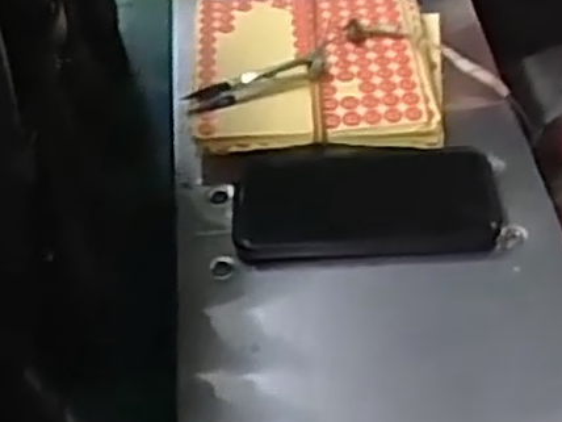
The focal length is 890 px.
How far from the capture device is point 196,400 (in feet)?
2.659

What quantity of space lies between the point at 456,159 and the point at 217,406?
0.350 metres

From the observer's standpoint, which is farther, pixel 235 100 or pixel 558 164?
pixel 558 164

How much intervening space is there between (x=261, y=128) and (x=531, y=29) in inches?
27.41

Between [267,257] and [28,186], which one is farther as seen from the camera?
[267,257]

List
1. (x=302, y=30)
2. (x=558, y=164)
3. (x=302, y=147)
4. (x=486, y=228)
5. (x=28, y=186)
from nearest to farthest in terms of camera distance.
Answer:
(x=28, y=186) < (x=486, y=228) < (x=302, y=147) < (x=302, y=30) < (x=558, y=164)

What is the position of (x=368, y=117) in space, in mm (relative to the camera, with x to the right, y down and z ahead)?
(61, -65, 620)

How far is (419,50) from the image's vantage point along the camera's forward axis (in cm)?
66.5

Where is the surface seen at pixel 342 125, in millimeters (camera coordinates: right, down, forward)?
(42, -59, 618)

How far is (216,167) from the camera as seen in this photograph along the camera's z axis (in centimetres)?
61.4

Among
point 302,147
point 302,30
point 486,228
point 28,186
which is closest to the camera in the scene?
point 28,186

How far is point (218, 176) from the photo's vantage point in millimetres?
617

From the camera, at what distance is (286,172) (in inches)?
23.97

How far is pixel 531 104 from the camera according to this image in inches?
59.65

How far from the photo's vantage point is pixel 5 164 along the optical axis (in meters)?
0.299

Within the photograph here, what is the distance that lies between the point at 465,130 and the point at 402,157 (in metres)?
0.060

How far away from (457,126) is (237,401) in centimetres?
34.4

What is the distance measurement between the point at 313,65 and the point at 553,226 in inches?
8.05

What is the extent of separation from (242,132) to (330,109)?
0.211ft

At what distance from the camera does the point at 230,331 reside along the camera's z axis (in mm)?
819

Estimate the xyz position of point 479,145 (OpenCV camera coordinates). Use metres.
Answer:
(0.141, -0.046, 0.627)

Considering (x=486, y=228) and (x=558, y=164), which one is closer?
(x=486, y=228)

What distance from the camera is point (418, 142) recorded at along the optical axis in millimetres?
617
